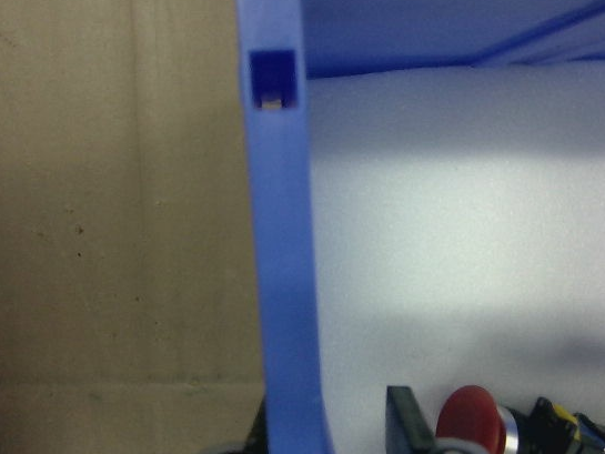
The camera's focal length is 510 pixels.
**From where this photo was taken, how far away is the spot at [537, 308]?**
22.0 centimetres.

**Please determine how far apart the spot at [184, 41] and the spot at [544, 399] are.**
21.3 centimetres.

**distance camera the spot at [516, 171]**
22.4 centimetres.

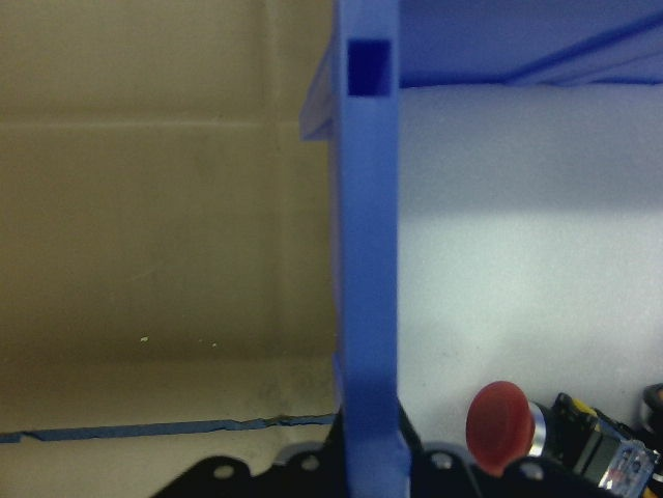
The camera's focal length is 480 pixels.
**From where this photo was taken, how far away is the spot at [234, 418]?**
38.0 centimetres.

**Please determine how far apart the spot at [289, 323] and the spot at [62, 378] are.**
17.6 centimetres.

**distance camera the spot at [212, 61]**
32.5 centimetres.

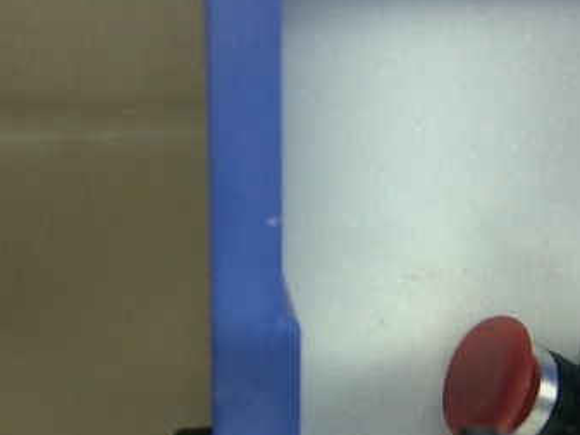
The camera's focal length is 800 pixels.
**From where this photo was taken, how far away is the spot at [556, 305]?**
23.6 centimetres.

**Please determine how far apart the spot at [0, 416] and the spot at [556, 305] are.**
16.0 centimetres.

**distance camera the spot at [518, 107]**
22.1 centimetres.

